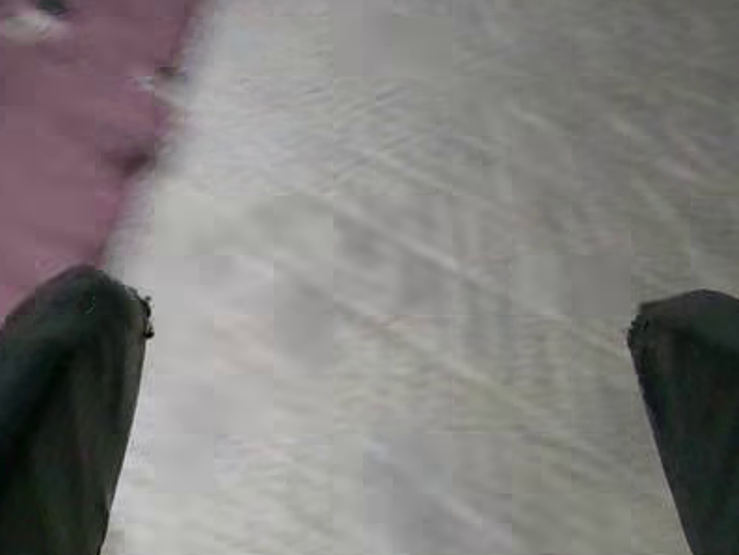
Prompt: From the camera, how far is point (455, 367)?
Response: about 56.1 cm

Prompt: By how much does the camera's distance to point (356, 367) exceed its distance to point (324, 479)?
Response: about 7.7 cm

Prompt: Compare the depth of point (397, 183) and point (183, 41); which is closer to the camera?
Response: point (397, 183)

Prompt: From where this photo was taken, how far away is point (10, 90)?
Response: about 88.0 cm

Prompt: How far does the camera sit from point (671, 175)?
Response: about 76.8 cm

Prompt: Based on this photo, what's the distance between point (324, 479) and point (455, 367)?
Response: about 13.4 cm

